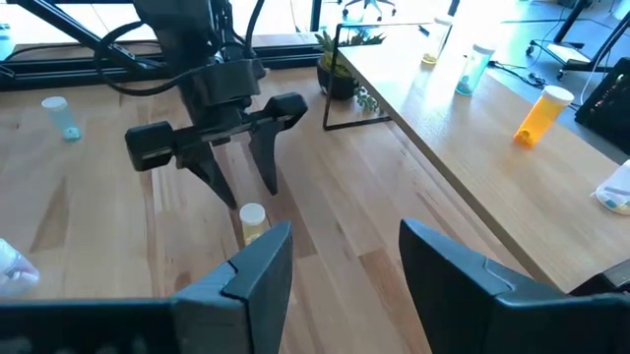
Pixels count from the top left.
If a right-to-left scan line sweeps across the photo, does it pass the gripper before or after the small yellow bottle @ (252, 215)?
Before.
If the box drawn around the small yellow bottle @ (252, 215) is expanded until it covers the pinkish-white bottle @ (18, 271) too, which vertical edge of the box stays where it was, the right or left one?
Right.
If you convert top-origin pixel y to y-up coordinates using y' = height - y, which has the larger y', the pinkish-white bottle @ (18, 271) or the small yellow bottle @ (252, 215)?
The small yellow bottle.
